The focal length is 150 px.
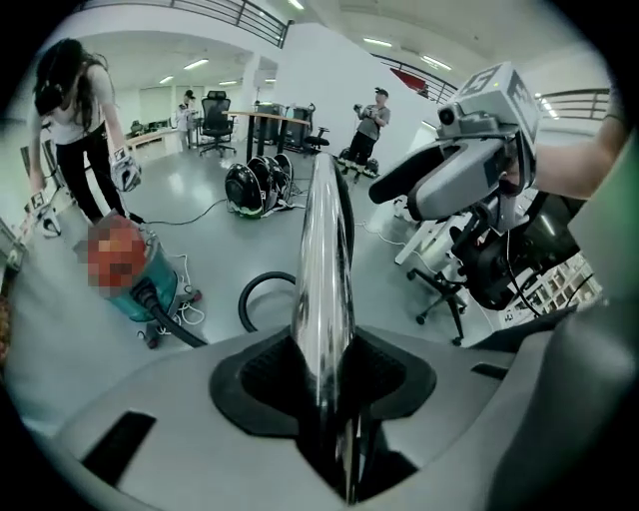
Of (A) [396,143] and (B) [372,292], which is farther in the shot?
(A) [396,143]

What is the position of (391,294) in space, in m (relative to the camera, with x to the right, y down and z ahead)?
(0.513, 0.311, 1.013)

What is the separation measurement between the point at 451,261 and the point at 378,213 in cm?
123.0

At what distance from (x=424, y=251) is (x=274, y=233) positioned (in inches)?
67.25

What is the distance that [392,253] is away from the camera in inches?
54.66

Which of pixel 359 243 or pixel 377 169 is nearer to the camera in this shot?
pixel 359 243

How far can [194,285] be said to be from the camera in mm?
669

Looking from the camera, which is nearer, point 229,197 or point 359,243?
point 229,197

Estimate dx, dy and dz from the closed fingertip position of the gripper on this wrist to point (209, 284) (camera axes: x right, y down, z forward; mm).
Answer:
(-614, 126, 593)

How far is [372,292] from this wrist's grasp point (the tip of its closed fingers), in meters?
0.965

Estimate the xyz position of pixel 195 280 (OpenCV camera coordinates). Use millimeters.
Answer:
(-695, 161, 689)

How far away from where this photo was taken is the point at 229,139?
3.129 metres

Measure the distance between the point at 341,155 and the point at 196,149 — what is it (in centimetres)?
348.4

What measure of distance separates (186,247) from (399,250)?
1832mm

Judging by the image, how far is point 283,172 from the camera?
1.192m

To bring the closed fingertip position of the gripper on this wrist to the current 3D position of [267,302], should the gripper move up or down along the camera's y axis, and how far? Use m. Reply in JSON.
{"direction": "down", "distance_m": 0.214}

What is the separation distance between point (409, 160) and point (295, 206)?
4.586 ft

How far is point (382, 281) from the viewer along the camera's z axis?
1.080m

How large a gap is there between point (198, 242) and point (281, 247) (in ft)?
1.915

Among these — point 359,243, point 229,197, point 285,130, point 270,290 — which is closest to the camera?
point 270,290

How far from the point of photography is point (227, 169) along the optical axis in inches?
70.74

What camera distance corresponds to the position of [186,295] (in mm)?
552

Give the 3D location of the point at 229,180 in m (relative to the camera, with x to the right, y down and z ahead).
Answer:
(-0.622, -0.489, 0.879)

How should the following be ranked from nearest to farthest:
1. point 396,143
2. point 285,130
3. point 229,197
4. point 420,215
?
1. point 420,215
2. point 229,197
3. point 285,130
4. point 396,143

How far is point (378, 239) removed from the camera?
4.870 ft

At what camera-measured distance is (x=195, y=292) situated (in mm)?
606

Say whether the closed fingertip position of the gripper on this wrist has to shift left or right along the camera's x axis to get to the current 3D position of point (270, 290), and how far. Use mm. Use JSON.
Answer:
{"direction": "left", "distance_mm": 288}
